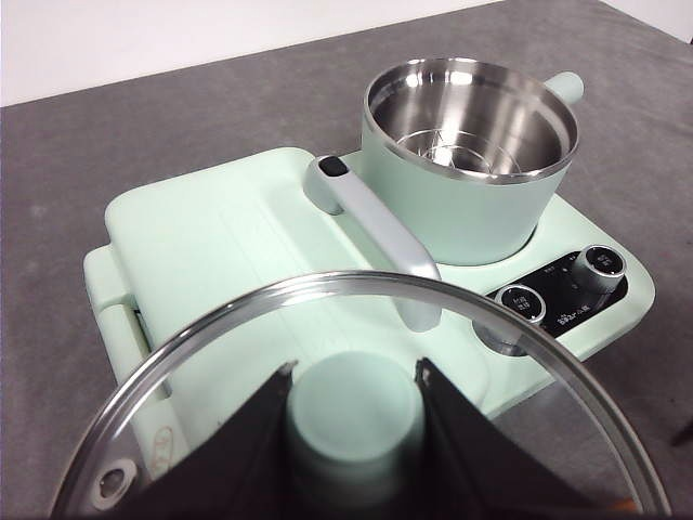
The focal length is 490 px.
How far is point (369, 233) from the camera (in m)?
0.298
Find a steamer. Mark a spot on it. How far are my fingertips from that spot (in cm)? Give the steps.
Where the fingertips would meet: at (358, 378), depth ≈ 12.3 cm
Steamer: at (434, 218), depth ≈ 34.3 cm
Ahead = object depth - fingertip depth = 34.3 - 12.3 = 22.0 cm
Right of the fingertips ≈ 5.5 cm
Down from the fingertips ≈ -5.9 cm
Straight-line distance = √(ahead² + right² + down²) = √(22.0² + 5.5² + (-5.9)²) = 23.4 cm
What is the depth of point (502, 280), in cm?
36.5
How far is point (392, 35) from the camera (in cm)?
74.7
